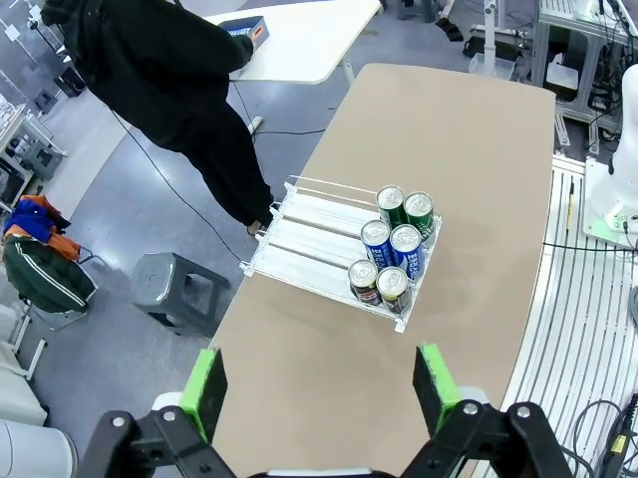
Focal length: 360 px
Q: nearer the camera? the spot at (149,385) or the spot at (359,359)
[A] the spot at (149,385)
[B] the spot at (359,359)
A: B
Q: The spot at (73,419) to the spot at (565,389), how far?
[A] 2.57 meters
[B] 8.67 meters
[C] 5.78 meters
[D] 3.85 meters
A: A
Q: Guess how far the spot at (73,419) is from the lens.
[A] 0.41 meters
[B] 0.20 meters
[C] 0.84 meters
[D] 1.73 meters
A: D
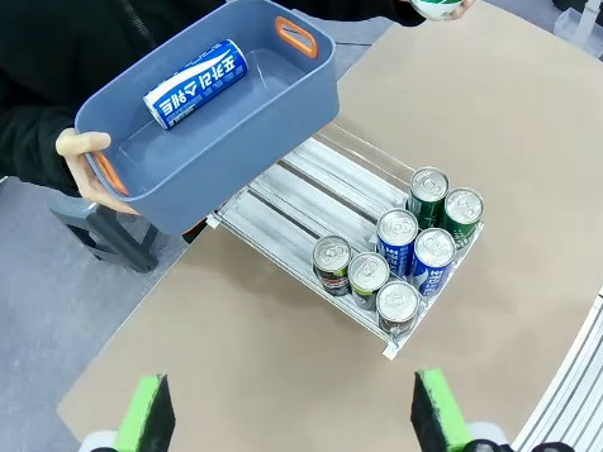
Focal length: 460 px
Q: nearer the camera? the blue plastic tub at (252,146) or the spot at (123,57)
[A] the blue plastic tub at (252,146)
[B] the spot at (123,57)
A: A
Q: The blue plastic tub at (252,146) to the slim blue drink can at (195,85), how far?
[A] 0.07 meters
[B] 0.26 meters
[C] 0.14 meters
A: C
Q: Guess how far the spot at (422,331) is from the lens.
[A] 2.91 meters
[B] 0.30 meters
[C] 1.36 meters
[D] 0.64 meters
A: D
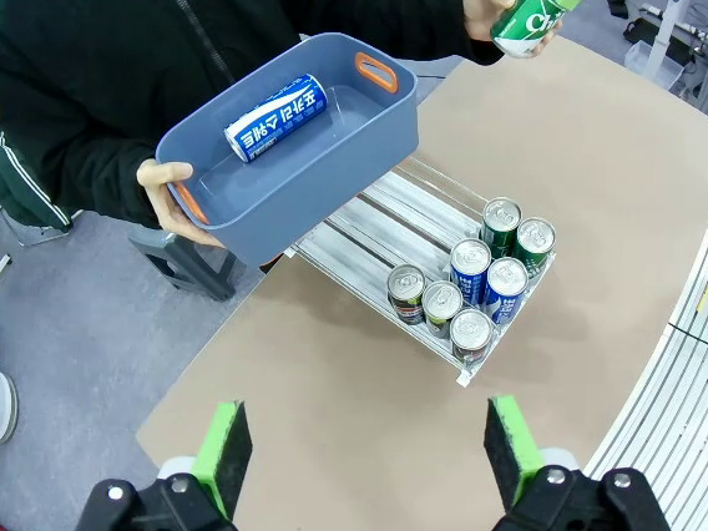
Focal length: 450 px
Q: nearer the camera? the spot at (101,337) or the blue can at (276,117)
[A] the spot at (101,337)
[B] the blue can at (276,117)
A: B
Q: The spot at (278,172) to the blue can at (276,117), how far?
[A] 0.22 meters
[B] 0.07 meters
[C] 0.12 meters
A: B
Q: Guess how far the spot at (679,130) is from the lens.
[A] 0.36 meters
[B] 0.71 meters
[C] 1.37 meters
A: B
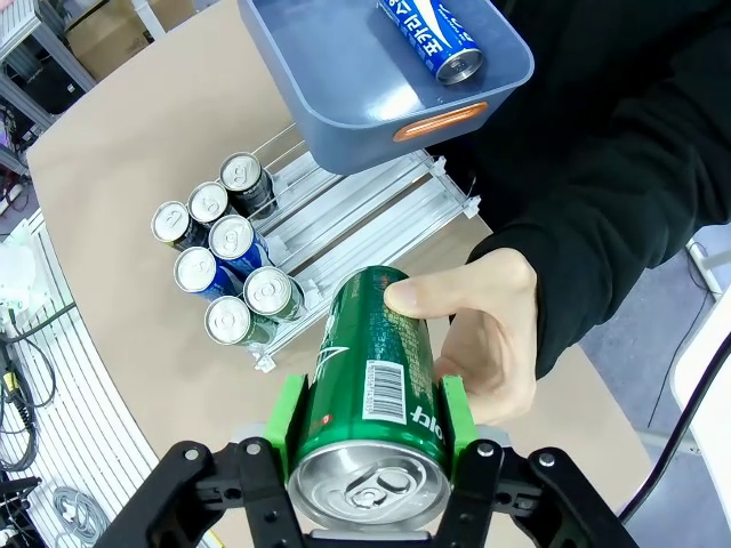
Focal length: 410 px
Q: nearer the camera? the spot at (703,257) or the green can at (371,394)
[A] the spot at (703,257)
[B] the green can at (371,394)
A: B
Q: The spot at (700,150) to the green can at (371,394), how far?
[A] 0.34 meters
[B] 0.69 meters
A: A
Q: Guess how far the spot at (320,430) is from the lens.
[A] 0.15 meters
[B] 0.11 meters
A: B
